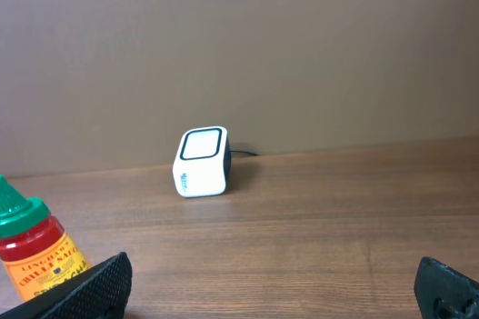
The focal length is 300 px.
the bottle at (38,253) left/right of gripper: left
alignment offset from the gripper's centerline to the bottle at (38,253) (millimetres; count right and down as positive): [-187, 90]
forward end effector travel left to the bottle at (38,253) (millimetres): 108
